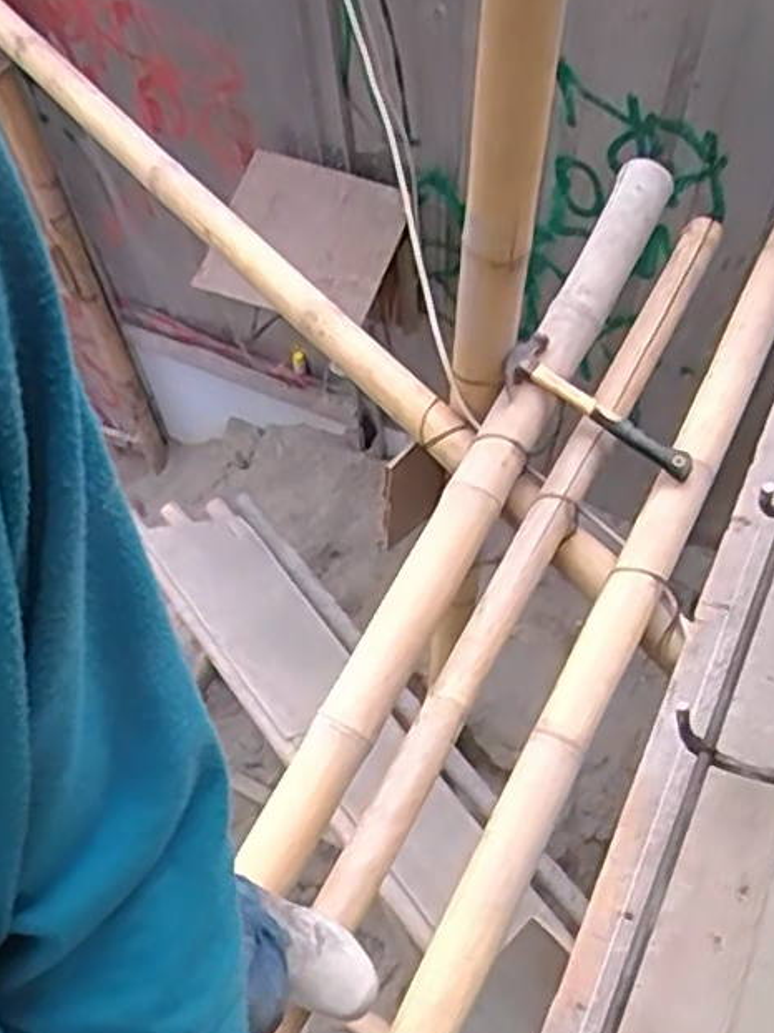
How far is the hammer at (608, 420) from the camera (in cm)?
145.7
